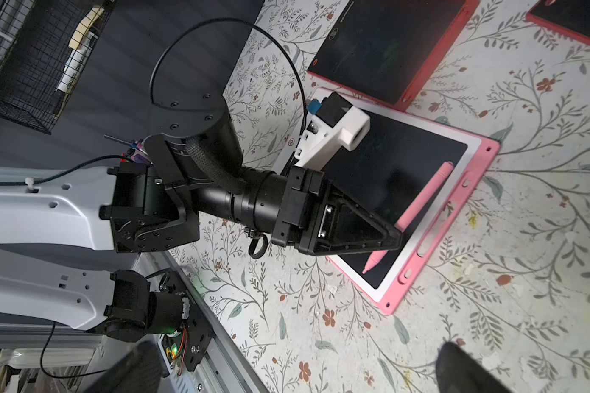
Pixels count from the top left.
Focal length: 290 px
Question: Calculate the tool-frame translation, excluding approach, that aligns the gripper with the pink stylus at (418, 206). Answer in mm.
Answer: Go 112 mm right and 43 mm down.

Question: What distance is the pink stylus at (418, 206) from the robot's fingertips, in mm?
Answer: Around 216 mm to the pink stylus at (418, 206).

